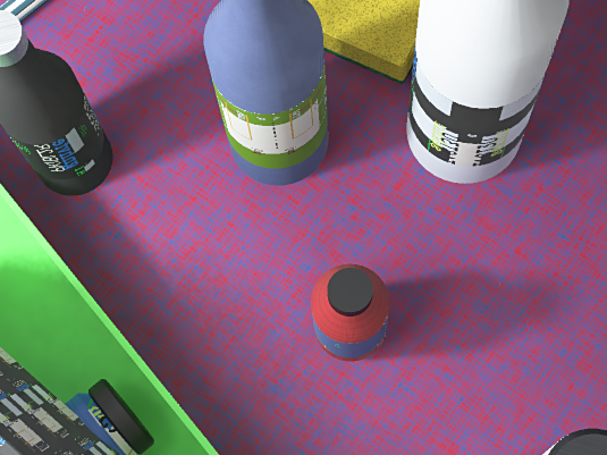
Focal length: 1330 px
Out of the bottle at column 42, row 108 and the sponge at column 364, row 13, which one is the farther away? -> sponge
From the sponge at column 364, row 13, how far is the bottle at column 42, row 108? Measure in inches. -> 10.7
How far away from the viewer does the screwdriver at column 16, row 5 sit? Measure in inches. -> 41.0
